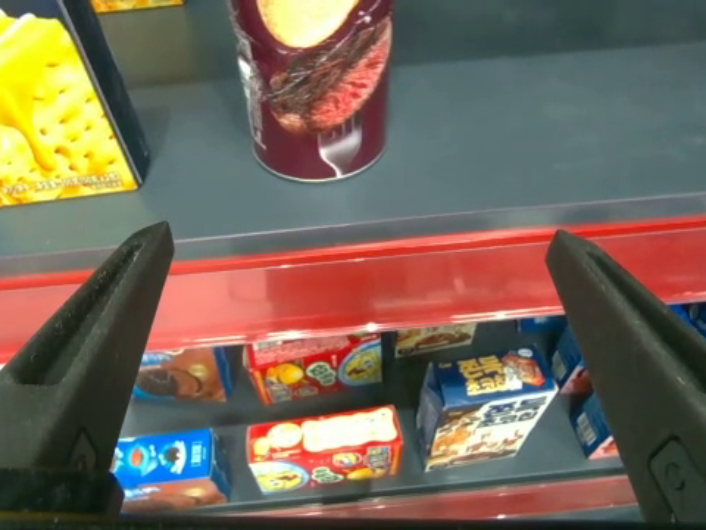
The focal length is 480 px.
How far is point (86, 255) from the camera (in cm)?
20.0
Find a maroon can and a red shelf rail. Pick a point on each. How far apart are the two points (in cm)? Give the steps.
Maroon can: pixel (314, 43), depth ~ 17.2 cm
Red shelf rail: pixel (396, 284), depth ~ 20.2 cm
Difference in the image plane ~ 9.4 cm
Depth difference = 20.2 - 17.2 = 3.0 cm
Distance = sqrt(difference in the image plane**2 + depth difference**2) = sqrt(9.4**2 + 3.0**2) = 9.9 cm
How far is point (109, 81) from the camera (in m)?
0.197
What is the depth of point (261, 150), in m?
0.221
